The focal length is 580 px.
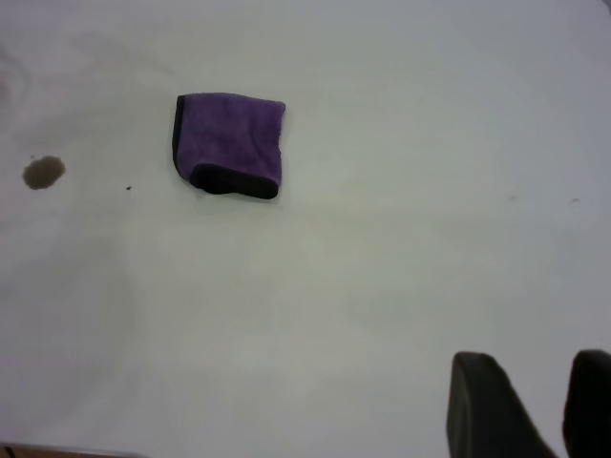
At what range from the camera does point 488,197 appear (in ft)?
1.835

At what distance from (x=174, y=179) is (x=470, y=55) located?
1.170ft

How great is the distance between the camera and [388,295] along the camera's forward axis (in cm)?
50.9

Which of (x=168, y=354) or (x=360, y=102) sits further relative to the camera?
(x=360, y=102)

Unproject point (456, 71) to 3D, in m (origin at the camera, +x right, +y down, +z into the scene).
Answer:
(0.172, -0.180, 0.643)

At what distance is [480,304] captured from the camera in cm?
50.4

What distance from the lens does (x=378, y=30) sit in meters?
0.678

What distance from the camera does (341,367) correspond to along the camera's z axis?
47.6cm

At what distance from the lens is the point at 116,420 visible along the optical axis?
45.6 cm

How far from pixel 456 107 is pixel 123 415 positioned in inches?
17.35

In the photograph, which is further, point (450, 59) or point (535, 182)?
point (450, 59)

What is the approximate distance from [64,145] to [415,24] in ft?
1.358

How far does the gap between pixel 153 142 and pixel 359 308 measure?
27.2cm

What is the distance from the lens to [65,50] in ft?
2.169

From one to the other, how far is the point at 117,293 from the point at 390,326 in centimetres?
23.8

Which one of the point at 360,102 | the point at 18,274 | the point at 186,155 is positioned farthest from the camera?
the point at 360,102

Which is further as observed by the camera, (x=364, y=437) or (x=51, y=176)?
(x=51, y=176)

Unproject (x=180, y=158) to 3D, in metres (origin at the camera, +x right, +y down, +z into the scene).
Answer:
(-0.116, -0.073, 0.566)

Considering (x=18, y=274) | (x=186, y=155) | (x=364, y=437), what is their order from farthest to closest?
1. (x=186, y=155)
2. (x=18, y=274)
3. (x=364, y=437)

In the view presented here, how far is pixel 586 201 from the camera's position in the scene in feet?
1.827

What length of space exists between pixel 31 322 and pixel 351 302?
27.3cm

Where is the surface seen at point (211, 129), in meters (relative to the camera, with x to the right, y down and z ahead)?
(-0.091, -0.108, 0.597)

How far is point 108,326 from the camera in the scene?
1.623 ft
